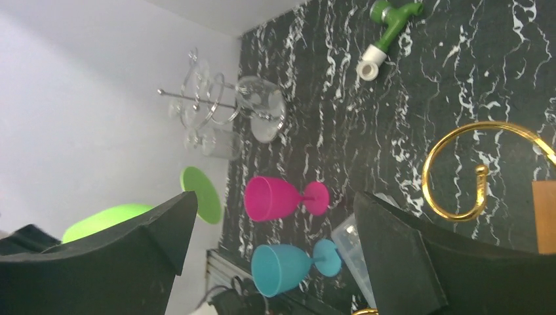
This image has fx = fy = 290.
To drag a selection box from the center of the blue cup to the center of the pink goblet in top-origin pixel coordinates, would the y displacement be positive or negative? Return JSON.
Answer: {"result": "negative"}
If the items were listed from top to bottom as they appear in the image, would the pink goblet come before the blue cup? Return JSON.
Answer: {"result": "yes"}
